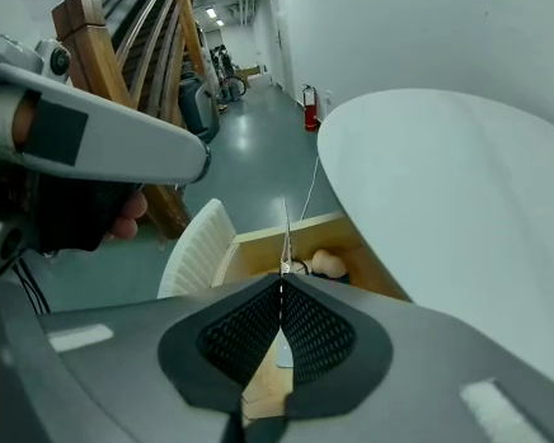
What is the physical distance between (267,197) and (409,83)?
104.4 centimetres

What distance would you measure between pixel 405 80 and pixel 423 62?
12.2 cm

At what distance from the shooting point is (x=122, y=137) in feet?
0.19

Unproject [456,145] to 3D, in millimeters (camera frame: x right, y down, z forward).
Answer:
(175, -66, 133)

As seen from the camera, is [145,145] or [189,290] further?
[189,290]

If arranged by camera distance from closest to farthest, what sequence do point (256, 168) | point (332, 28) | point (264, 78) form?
point (332, 28) → point (256, 168) → point (264, 78)

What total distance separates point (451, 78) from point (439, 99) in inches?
15.08

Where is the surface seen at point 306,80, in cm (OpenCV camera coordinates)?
(31.4, -149.3, 168.4)

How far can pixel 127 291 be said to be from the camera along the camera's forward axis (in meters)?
1.01

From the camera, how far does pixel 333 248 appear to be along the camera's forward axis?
0.33 metres

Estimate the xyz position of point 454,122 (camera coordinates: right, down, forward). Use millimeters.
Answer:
(220, -112, 161)

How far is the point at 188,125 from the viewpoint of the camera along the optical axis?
1.74m

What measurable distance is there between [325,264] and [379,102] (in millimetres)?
270

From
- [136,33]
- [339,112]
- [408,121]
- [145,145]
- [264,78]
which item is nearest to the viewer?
[145,145]

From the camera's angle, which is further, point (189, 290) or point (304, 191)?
point (304, 191)

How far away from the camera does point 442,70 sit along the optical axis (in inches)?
14.59

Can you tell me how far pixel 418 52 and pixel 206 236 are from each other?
34.30 inches

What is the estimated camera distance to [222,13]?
2.64 m

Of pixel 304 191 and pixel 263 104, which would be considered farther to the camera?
pixel 263 104

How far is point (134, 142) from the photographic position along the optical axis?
62 mm

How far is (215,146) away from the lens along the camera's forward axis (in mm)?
1934

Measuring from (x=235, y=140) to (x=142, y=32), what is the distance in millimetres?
1329

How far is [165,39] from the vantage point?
3.383 ft
